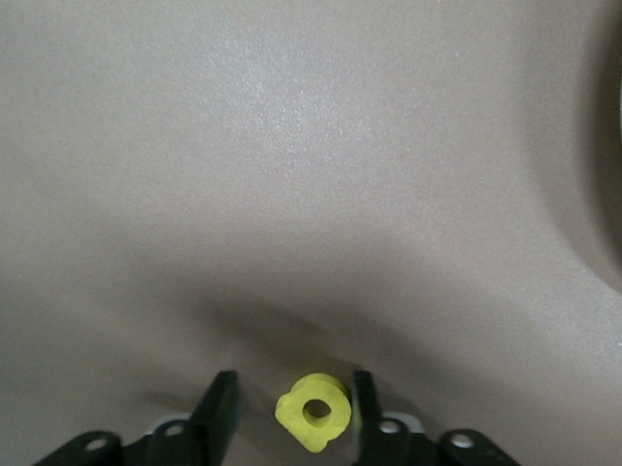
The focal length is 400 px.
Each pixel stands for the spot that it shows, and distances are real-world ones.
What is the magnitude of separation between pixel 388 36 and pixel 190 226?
9.8 cm

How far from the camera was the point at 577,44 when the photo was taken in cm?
14.3

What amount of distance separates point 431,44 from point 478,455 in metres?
0.131

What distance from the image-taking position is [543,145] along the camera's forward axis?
14.6 cm

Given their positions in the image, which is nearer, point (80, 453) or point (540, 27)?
point (80, 453)

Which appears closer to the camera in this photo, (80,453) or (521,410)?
(80,453)

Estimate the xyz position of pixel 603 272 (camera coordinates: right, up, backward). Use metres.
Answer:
(0.112, -0.015, -0.150)

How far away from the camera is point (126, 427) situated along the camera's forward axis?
154 millimetres

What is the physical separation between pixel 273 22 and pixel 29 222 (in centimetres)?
11.4

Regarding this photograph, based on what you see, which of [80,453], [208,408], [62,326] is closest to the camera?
[80,453]

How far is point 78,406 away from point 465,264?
157mm

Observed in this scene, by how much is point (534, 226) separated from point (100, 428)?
0.183 m

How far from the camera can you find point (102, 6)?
0.463 ft

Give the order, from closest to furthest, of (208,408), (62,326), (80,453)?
(80,453) < (208,408) < (62,326)

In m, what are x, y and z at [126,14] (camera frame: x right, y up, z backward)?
(-0.064, 0.076, -0.141)

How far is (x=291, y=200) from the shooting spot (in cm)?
14.8

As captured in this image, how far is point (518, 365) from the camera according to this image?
154mm

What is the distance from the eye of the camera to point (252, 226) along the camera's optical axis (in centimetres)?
14.8

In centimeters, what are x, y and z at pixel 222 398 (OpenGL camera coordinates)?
(-3.1, -5.7, -13.9)

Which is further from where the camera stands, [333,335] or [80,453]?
[333,335]

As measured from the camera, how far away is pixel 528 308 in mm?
151

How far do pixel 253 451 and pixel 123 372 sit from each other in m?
0.059

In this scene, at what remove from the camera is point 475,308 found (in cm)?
15.1
